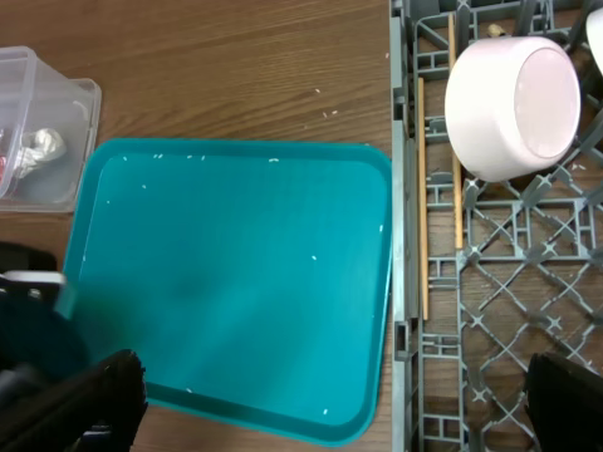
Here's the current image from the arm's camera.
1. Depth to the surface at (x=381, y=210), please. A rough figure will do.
42 centimeters
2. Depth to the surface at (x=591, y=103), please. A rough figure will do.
35 centimeters
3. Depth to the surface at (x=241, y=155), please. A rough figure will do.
49 centimeters
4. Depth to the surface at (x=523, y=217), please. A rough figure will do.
36 centimeters
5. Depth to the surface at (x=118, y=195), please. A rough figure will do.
55 centimeters
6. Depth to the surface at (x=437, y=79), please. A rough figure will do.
42 centimeters
